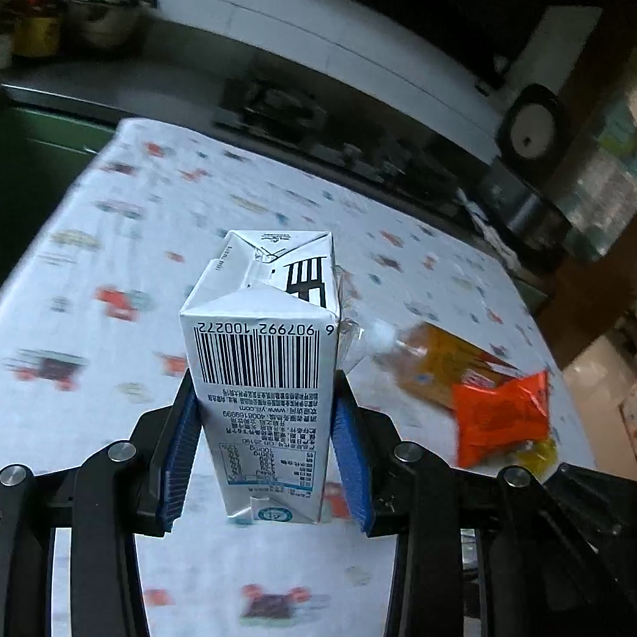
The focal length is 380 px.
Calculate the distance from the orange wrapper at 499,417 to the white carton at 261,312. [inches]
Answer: I get 11.3 inches.
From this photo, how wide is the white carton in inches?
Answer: About 1.5 inches.
